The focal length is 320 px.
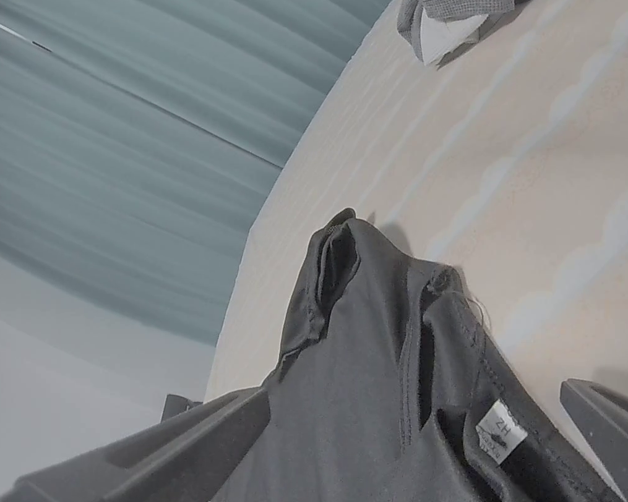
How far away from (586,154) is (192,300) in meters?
2.431

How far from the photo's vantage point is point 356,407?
8.05 inches

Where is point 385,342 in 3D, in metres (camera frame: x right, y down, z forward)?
(0.042, 0.057, 0.192)

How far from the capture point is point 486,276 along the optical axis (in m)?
0.144

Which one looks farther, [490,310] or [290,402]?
[290,402]

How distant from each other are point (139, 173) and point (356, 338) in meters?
1.824

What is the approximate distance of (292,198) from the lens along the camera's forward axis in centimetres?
80.7

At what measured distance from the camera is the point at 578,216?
0.339 feet

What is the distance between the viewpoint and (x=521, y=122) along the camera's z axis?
15.3 centimetres

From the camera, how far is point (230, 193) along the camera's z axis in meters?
1.745

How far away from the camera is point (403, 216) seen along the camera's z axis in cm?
24.7

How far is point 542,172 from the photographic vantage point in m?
0.129

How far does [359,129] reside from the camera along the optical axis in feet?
1.558

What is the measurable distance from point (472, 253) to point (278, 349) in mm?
327

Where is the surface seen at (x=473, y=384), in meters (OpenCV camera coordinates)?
(0.068, 0.061, 0.125)

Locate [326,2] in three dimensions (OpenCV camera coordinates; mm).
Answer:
(-4, -1031, 1138)

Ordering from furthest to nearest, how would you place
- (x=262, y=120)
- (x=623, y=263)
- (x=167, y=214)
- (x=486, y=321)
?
(x=167, y=214) > (x=262, y=120) > (x=486, y=321) > (x=623, y=263)

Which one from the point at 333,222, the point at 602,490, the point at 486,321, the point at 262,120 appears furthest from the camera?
the point at 262,120

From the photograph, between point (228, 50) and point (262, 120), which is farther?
point (262, 120)

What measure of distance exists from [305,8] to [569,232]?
1463mm

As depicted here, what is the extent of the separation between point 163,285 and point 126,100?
1200 millimetres

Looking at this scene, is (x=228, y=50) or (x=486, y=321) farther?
(x=228, y=50)

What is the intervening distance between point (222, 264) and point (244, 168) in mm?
705
